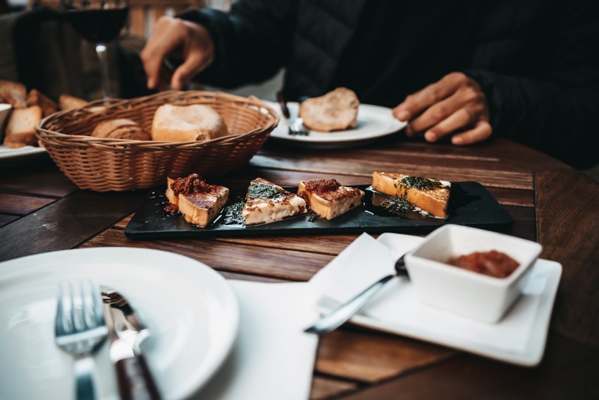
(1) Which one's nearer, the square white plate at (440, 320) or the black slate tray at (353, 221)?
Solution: the square white plate
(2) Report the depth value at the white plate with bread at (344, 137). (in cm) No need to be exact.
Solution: 73 cm
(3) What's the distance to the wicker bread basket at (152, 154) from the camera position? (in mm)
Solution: 575 mm
